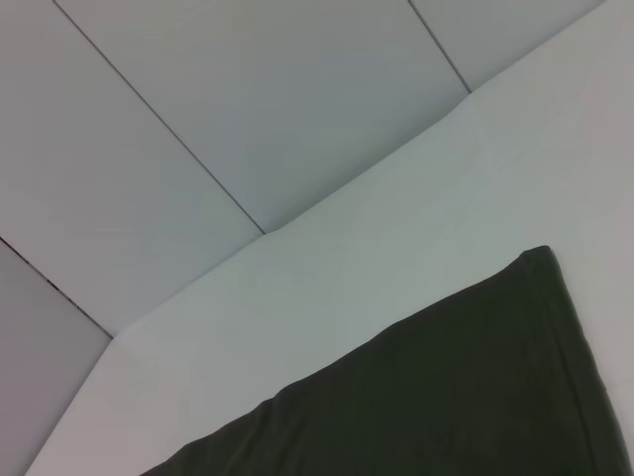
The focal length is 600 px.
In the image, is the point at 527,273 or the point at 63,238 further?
the point at 63,238

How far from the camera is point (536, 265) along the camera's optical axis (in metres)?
0.448

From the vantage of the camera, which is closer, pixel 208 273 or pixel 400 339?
pixel 400 339

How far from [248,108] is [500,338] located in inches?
22.85

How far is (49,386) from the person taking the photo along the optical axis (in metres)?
1.005

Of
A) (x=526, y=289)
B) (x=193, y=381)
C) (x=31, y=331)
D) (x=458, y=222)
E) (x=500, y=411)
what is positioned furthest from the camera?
(x=31, y=331)

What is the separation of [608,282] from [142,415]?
1.918 feet

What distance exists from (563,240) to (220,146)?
0.588m

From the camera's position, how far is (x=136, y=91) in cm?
87.7

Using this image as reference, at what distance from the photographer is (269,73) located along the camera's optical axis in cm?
84.7

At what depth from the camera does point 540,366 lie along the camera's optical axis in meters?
0.367

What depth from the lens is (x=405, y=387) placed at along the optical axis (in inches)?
17.31

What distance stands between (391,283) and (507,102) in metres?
0.309

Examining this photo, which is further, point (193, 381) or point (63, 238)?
point (63, 238)

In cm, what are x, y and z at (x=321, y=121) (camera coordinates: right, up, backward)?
(-0.2, 17.3, -88.0)

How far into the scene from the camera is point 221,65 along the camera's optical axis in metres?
0.847

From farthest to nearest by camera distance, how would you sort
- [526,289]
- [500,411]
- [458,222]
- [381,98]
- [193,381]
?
1. [381,98]
2. [193,381]
3. [458,222]
4. [526,289]
5. [500,411]

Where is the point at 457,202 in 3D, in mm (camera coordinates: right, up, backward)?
(138, 38, -618)

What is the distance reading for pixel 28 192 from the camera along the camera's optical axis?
3.263ft

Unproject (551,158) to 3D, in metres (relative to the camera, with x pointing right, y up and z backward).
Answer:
(0.211, 0.075, -0.560)

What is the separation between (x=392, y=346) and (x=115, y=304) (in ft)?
2.469

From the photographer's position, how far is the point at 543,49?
2.626 feet

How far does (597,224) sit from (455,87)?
45.3 centimetres
